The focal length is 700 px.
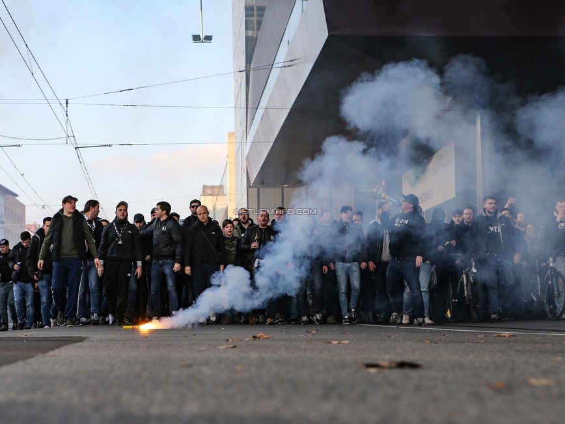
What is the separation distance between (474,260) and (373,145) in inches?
192

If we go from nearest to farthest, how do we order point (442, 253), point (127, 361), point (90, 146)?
point (127, 361) → point (442, 253) → point (90, 146)

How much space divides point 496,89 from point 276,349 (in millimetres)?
10164

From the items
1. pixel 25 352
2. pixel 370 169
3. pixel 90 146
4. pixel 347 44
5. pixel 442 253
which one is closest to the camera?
pixel 25 352

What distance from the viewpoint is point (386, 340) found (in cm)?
566

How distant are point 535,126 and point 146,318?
808 cm

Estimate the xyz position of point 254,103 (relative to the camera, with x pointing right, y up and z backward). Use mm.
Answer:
(-1201, 4609, -29834)

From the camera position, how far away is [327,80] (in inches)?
571

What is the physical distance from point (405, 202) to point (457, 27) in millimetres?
3419

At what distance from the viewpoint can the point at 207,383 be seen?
9.88ft

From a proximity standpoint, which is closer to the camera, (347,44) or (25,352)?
(25,352)

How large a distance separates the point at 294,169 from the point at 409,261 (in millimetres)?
17176

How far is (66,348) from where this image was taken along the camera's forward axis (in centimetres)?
504

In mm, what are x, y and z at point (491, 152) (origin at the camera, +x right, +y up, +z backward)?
(4085, 1169, -13781)

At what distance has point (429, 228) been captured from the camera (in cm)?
1004

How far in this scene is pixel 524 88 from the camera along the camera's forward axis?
13.6 metres

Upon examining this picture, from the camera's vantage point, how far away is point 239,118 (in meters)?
41.9

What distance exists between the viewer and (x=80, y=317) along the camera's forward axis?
10.5 meters

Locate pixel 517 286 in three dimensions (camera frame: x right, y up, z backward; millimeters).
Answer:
(3578, -1132, -10768)

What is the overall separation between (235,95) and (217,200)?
691 inches

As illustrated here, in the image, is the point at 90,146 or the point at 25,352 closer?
the point at 25,352

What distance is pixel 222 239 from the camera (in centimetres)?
1067

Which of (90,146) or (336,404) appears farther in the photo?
(90,146)
